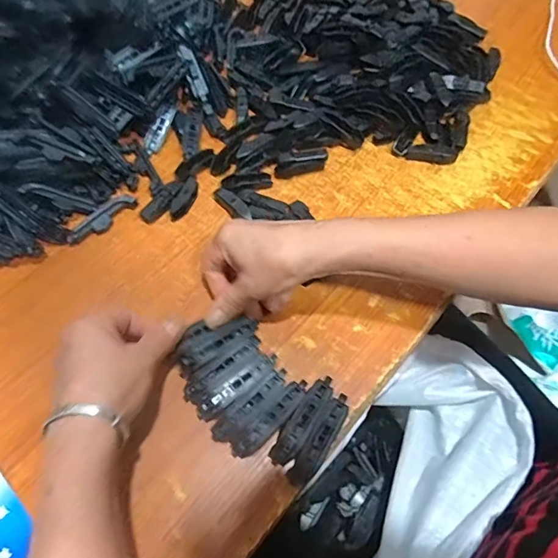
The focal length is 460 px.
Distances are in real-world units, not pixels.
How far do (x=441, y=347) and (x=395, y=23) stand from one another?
1.326 feet

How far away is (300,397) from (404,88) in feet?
1.213

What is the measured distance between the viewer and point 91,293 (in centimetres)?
43.0

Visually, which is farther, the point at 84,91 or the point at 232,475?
the point at 84,91

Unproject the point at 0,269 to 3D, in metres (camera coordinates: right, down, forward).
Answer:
(-0.264, -0.009, 0.437)

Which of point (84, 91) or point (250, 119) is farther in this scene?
point (250, 119)

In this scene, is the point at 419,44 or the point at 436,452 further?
the point at 419,44

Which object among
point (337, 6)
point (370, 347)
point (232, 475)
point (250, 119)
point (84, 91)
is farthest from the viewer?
point (337, 6)

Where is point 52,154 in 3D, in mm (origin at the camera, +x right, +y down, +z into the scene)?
(-213, -117, 433)

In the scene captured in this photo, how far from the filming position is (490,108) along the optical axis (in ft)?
1.777

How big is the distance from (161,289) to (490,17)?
0.554 m

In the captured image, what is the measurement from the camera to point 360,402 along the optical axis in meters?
0.386

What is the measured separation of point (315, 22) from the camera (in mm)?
553

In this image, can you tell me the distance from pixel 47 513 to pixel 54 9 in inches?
18.02

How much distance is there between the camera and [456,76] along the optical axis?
539 mm

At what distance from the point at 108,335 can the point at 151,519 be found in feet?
0.464

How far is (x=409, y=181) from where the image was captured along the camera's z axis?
0.493 meters

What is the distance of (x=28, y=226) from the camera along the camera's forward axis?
0.428 m

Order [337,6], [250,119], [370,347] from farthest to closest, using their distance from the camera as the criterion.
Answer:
[337,6], [250,119], [370,347]

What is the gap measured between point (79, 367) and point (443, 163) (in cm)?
41.2

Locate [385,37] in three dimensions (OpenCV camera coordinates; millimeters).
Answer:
(130, -294, 561)

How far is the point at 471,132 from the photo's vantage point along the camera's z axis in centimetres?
52.5

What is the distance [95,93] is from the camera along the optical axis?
46.8 cm
